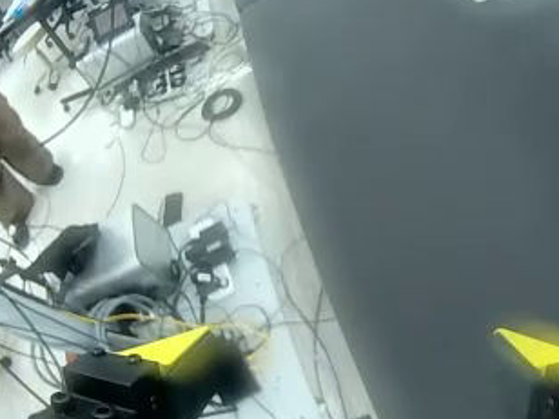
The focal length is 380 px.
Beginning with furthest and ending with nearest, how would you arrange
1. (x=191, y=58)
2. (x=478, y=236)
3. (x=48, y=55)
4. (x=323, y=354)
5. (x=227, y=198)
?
(x=48, y=55), (x=191, y=58), (x=227, y=198), (x=323, y=354), (x=478, y=236)

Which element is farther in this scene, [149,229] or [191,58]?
[191,58]

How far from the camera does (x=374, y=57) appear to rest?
1.756 feet

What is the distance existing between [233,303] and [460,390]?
88.3cm

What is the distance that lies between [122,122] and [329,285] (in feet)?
6.01

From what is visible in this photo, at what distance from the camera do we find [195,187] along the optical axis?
1.52 m

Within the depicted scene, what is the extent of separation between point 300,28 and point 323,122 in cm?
23.7

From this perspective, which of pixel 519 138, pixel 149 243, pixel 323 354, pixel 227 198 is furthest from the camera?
pixel 227 198

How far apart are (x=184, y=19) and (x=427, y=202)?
220.4 cm

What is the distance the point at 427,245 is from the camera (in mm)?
384

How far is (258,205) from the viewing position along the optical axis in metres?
1.38

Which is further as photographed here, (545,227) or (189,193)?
(189,193)

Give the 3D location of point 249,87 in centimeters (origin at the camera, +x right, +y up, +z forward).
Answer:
(-15.2, 55.7, 171.8)

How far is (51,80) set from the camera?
251.8 centimetres

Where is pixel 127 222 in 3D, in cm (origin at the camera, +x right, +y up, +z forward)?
(-47.3, -4.2, 112.5)

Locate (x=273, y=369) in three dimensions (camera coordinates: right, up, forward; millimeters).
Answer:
(-32, -451, 1025)

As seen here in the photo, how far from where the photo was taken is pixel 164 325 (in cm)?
109.6

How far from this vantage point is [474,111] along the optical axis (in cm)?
43.9

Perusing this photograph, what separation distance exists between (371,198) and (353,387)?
784mm

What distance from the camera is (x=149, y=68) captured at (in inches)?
77.52

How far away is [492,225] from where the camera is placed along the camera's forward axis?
368 mm

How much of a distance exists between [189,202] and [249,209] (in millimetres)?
322

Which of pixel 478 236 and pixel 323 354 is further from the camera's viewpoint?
pixel 323 354
